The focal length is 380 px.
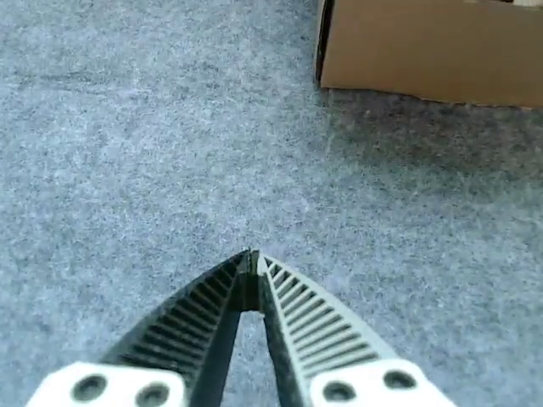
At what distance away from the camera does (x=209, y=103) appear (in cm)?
18.5

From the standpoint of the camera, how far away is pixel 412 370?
0.076m

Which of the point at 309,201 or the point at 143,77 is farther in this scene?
the point at 143,77

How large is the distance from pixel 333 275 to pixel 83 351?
10.3 cm

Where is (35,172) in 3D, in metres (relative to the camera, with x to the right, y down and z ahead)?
(-0.107, -0.014, 0.175)

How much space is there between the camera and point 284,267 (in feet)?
0.380

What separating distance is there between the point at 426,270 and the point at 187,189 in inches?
4.23

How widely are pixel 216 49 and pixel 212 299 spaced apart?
0.139 meters

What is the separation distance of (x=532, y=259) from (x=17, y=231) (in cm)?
21.9

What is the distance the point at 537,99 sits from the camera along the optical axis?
173 millimetres

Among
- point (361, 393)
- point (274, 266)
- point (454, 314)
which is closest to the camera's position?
point (361, 393)

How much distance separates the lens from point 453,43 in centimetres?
14.7

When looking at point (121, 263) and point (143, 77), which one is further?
point (143, 77)

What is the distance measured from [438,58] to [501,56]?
2.3 centimetres

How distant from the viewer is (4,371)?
0.486 feet

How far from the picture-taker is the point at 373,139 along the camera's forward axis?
177 mm

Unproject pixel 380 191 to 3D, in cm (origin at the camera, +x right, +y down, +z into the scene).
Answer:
(4.8, -0.5, 16.9)

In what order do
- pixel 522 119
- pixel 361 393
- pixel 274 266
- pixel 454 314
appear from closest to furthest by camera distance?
pixel 361 393 < pixel 274 266 < pixel 454 314 < pixel 522 119

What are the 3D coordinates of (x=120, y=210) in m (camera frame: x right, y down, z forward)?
(-0.066, 0.003, 0.167)

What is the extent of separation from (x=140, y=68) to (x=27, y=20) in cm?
7.3

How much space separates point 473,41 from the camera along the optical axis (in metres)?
0.145

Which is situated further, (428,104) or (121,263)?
(428,104)

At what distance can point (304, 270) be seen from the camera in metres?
0.159
